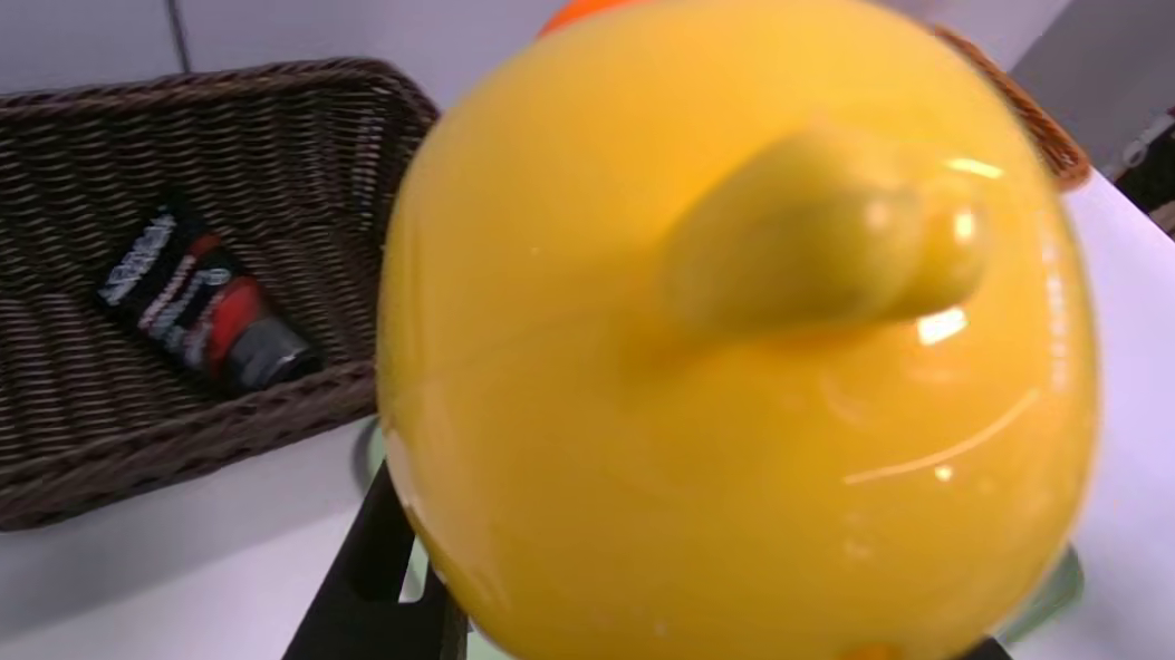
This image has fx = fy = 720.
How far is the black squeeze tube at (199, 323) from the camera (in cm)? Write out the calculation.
True size ≈ 5.8 cm
Endpoints: (168, 355), (249, 274)
Apparent size = √((249 - 168)² + (355 - 274)²) = 115 px
Depth = focal length × true size / apparent size = 720 × 5.8 / 115 = 36.3 cm
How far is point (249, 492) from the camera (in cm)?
36.9
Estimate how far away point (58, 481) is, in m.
0.26
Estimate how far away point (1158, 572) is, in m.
0.46
